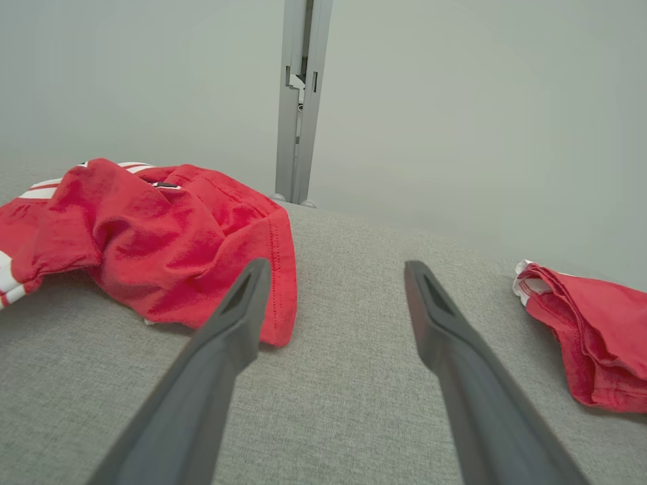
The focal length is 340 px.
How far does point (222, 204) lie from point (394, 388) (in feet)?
0.640

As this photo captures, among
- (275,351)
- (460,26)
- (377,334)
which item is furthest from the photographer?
(460,26)

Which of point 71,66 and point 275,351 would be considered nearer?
point 275,351

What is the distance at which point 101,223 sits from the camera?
0.229 m

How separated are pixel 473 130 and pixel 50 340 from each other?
68.7cm

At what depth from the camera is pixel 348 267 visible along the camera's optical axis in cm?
33.1

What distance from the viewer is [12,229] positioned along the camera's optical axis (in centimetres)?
23.4

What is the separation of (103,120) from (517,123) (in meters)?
0.864

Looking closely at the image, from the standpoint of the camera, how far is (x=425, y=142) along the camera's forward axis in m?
0.663

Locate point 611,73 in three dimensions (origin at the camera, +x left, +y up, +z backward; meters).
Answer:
(-0.493, 0.290, -0.554)

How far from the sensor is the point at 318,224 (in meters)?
0.400

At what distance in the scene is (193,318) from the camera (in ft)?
0.735

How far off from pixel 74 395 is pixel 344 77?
24.34 inches

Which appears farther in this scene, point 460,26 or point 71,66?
point 71,66

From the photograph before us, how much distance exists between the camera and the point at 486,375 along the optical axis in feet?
0.216

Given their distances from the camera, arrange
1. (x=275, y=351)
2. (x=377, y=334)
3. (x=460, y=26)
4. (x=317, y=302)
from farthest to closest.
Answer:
(x=460, y=26), (x=317, y=302), (x=377, y=334), (x=275, y=351)

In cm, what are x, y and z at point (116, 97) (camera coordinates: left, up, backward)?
(44.2, 31.2, -71.1)

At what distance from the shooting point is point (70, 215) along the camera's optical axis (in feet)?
0.768

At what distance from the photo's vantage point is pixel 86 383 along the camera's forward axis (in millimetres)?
198

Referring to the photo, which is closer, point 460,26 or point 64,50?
point 460,26

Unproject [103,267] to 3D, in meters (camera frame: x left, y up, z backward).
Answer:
(0.152, -0.018, -0.232)

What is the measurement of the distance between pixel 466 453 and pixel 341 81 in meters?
0.665

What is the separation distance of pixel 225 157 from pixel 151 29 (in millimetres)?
272
